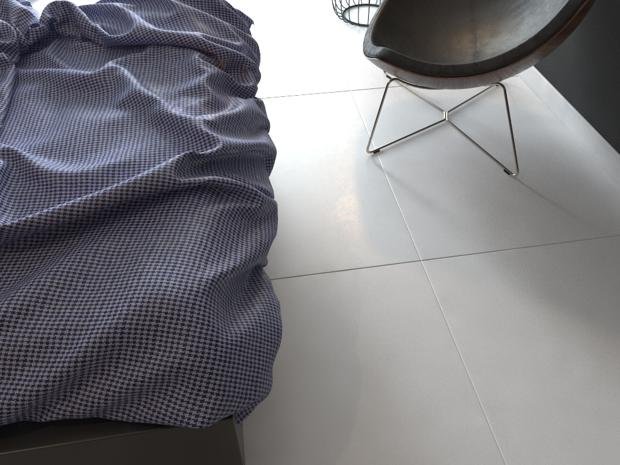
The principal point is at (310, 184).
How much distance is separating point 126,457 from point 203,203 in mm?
530

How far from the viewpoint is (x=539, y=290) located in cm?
166

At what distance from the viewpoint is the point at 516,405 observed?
1.38 meters

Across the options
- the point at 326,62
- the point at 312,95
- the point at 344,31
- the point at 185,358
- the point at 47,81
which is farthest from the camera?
the point at 344,31

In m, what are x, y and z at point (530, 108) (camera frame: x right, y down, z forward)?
(1.00, -0.35, 2.43)

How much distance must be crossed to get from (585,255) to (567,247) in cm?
6

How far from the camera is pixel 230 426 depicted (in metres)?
1.04

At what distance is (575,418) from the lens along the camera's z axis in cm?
136

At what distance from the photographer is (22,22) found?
5.63ft

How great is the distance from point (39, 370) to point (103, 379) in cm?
11

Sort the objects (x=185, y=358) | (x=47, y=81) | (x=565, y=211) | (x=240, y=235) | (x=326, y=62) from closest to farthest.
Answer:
1. (x=185, y=358)
2. (x=240, y=235)
3. (x=47, y=81)
4. (x=565, y=211)
5. (x=326, y=62)

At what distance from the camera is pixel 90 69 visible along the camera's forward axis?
64.4 inches

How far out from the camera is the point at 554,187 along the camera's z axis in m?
2.02

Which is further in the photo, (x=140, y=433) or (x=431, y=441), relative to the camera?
(x=431, y=441)

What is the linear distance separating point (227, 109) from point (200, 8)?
0.55 m

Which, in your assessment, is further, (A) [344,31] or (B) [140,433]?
(A) [344,31]

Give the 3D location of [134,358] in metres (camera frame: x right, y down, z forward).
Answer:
(-0.32, 0.32, 0.98)

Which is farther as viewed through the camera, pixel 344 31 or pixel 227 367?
pixel 344 31

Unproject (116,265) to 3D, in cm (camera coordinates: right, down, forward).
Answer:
(-39, 16, 108)

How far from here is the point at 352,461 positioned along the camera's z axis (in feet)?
4.19

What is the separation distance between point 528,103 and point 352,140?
0.88 meters

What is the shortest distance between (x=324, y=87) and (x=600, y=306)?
1509 millimetres

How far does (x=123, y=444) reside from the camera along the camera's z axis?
3.33 feet
